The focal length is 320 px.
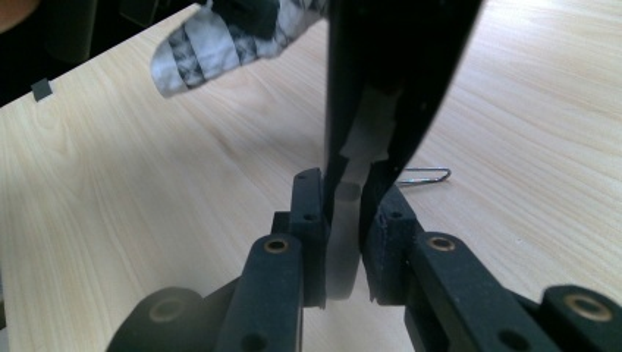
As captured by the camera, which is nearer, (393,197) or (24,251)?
(393,197)

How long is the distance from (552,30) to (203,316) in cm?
36.3

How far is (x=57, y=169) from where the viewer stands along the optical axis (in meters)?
0.306

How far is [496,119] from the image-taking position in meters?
0.239

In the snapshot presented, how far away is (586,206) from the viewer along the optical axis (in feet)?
0.622

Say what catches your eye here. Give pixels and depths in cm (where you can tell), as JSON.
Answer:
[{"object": "cloth", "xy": [213, 44], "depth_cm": 18.7}, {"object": "thin wire clip", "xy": [427, 175]}, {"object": "bag", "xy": [389, 60], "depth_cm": 4.6}]

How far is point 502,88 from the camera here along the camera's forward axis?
0.256m

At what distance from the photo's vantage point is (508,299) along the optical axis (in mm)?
55

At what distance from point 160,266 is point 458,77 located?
280 millimetres

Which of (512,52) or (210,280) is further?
(512,52)

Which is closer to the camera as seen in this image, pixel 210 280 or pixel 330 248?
pixel 330 248

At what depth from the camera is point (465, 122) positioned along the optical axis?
0.243 meters

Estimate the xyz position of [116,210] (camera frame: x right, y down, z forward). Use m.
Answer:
(-0.158, 0.029, 0.259)

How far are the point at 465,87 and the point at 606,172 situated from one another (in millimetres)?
112

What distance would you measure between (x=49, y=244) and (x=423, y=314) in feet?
0.972

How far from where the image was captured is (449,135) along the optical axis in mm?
239

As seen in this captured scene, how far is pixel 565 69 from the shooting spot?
0.835 feet

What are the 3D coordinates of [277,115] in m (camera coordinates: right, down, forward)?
(-0.029, -0.054, 0.288)
